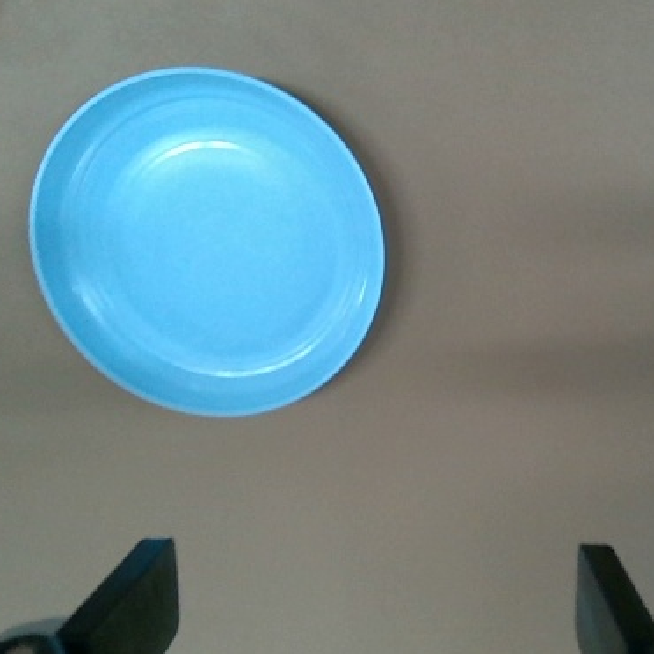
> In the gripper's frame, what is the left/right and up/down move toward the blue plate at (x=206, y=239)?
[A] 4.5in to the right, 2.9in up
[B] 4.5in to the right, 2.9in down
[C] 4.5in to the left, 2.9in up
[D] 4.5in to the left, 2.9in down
C
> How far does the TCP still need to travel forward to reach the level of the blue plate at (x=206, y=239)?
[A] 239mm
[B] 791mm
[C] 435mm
A
